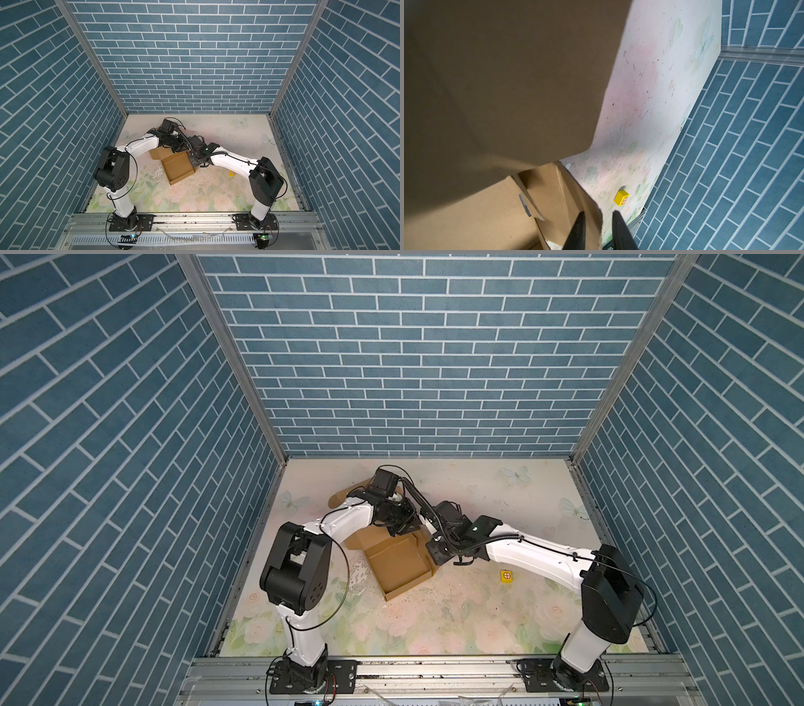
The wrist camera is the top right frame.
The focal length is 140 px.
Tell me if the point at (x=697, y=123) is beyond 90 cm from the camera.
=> No
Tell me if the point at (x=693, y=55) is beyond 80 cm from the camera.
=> No
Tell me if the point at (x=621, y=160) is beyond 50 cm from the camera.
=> No
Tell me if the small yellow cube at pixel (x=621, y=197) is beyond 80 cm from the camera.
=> No
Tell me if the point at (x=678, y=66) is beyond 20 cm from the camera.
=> Yes
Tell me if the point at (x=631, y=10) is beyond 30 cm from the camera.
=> No
